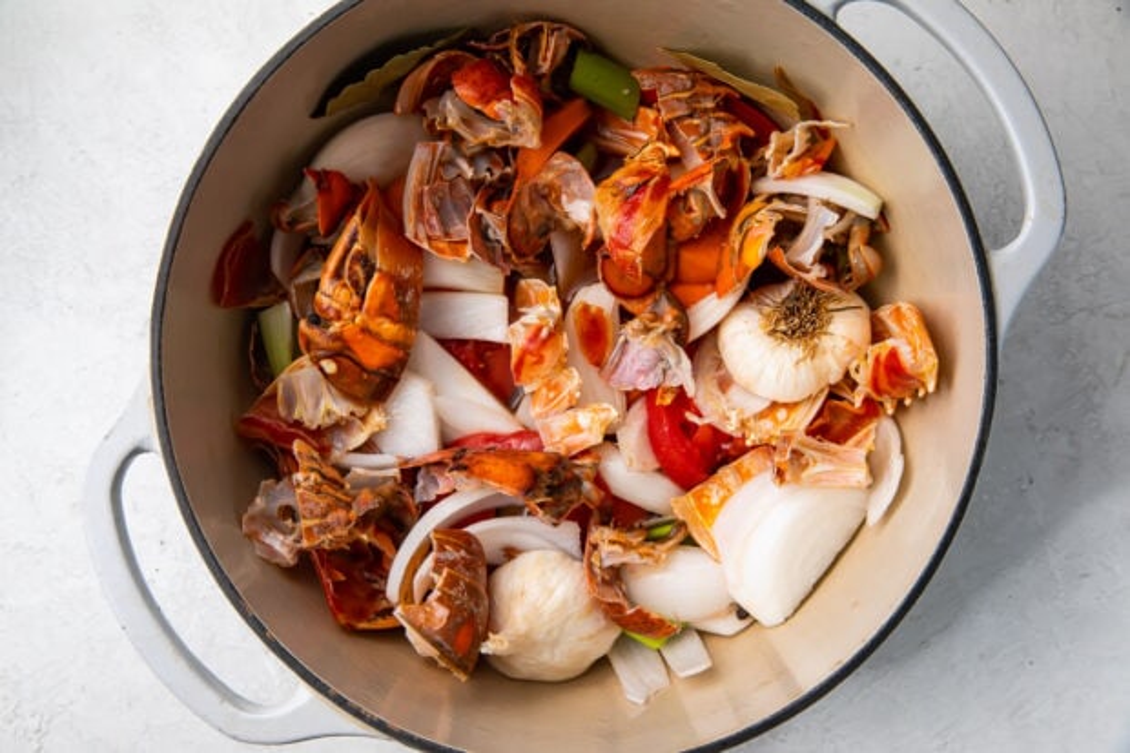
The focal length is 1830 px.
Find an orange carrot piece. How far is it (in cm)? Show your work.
Pixel: (551, 137)
Edge pixels: (516, 175), (584, 101)
Span in the image = √((584 − 516)² + (175 − 101)²) = 100 px
True span ≈ 3.3 cm
Depth = focal length × true span / span in the image = 1830 × 3.3 / 100 = 60.4 cm
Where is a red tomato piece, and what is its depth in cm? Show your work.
Pixel: (678, 440)
Edge pixels: (657, 391), (695, 485)
Span in the image = √((695 − 657)² + (485 − 391)²) = 101 px
True span ≈ 3.4 cm
Depth = focal length × true span / span in the image = 1830 × 3.4 / 101 = 61.6 cm
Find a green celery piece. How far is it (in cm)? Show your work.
Pixel: (277, 336)
Edge pixels: (276, 303), (279, 372)
Span in the image = √((279 − 276)² + (372 − 303)²) = 69 px
True span ≈ 2.3 cm
Depth = focal length × true span / span in the image = 1830 × 2.3 / 69 = 61.0 cm
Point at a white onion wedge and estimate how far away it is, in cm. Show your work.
Pixel: (358, 165)
Edge pixels: (270, 254), (407, 115)
Span in the image = √((407 − 270)² + (254 − 115)²) = 195 px
True span ≈ 6.3 cm
Depth = focal length × true span / span in the image = 1830 × 6.3 / 195 = 59.1 cm
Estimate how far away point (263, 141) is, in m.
0.565
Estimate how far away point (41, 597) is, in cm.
65.4
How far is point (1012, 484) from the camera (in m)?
0.630
